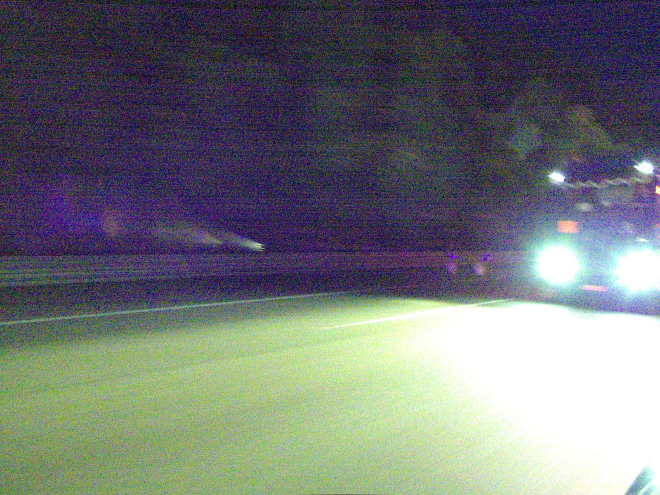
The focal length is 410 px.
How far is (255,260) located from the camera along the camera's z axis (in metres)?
14.8

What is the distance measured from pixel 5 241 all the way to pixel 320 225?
12481 millimetres

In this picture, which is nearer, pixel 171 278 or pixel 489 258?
pixel 171 278

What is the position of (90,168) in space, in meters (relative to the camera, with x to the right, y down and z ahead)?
(-8.58, -2.72, 15.03)

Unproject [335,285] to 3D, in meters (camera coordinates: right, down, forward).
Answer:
(0.18, 1.23, 13.86)

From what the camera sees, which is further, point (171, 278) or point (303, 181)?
point (303, 181)

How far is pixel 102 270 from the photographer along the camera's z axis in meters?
11.9

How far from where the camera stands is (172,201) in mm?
16903

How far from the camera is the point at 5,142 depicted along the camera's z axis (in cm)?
1339

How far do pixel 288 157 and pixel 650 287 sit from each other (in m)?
15.7

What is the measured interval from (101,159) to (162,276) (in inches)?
215

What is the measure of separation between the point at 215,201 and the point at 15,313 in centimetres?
1003

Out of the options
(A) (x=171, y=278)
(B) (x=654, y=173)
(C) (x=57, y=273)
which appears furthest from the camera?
(A) (x=171, y=278)

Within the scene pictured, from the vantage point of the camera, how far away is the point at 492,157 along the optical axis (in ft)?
107

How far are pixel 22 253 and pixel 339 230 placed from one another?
13.0 m

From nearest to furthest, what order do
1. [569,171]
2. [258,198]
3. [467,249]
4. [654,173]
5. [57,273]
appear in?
[654,173], [569,171], [57,273], [258,198], [467,249]

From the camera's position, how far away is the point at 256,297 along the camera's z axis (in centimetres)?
1089

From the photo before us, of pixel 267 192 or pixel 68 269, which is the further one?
pixel 267 192

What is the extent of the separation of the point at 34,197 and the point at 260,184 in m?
8.41

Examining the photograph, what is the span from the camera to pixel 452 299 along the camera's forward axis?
10.5m

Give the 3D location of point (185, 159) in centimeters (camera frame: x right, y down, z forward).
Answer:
(-575, -337, 1651)

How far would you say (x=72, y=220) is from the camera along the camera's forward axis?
46.0ft

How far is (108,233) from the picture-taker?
14.8 metres
